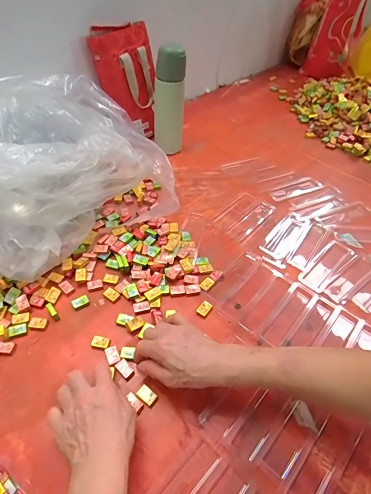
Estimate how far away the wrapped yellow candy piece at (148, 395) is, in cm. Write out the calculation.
Opposite edges: (139, 388), (154, 403)
Real size ≈ 2.9 cm
Size in the image = √((154 − 139)² + (403 − 388)²) = 21 px
Focal length ≈ 310 px
Depth = focal length × real size ÷ size in the image = 310 × 2.9 ÷ 21 = 42.8 cm
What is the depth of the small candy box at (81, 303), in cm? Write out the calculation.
Opposite edges: (72, 306), (89, 298)
Real size ≈ 3.1 cm
Size in the image = √((89 − 72)² + (306 − 298)²) = 19 px
Depth = focal length × real size ÷ size in the image = 310 × 3.1 ÷ 19 = 50.6 cm
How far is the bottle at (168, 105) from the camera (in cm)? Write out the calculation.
Opposite edges: (172, 42), (167, 154)
Real size ≈ 27.1 cm
Size in the image = √((172 − 167)² + (154 − 42)²) = 112 px
Depth = focal length × real size ÷ size in the image = 310 × 27.1 ÷ 112 = 75.0 cm
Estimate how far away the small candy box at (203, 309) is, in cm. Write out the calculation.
Opposite edges: (209, 302), (199, 315)
Real size ≈ 2.7 cm
Size in the image = √((209 − 199)² + (315 − 302)²) = 16 px
Depth = focal length × real size ÷ size in the image = 310 × 2.7 ÷ 16 = 52.3 cm
